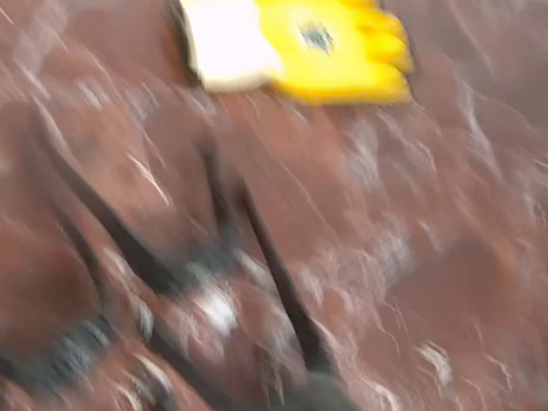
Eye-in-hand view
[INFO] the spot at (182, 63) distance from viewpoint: 442 mm
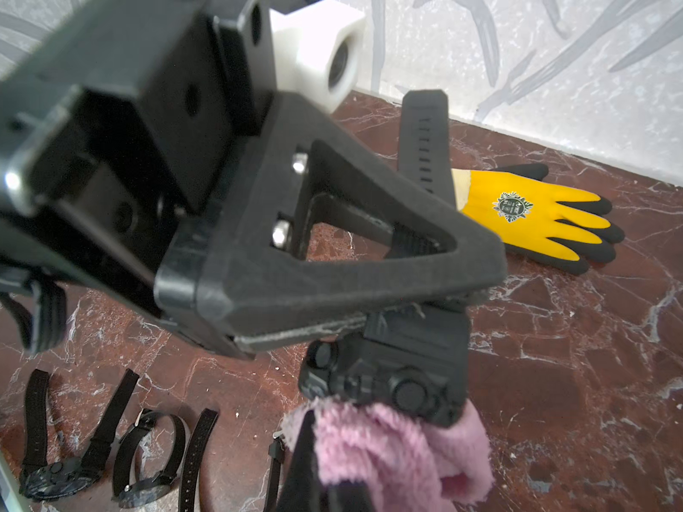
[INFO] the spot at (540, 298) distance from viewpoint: 344 mm
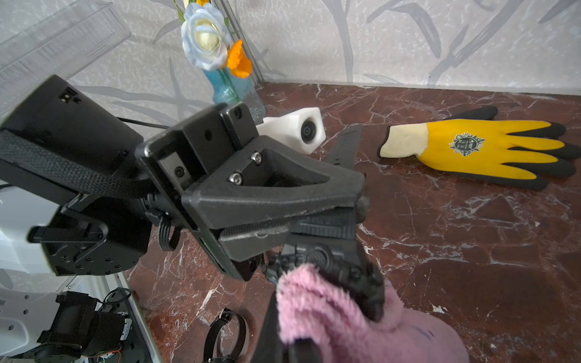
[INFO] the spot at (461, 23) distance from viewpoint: 376 mm
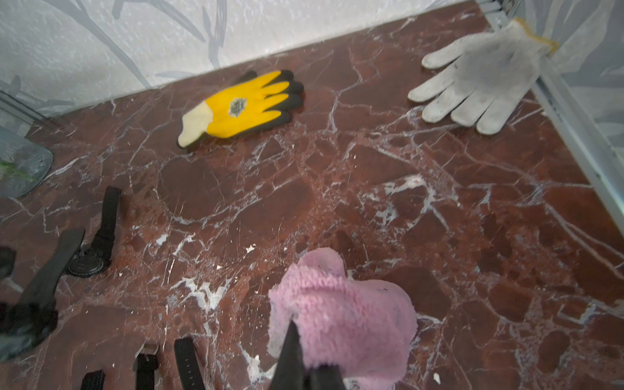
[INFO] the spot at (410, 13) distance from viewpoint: 423 mm
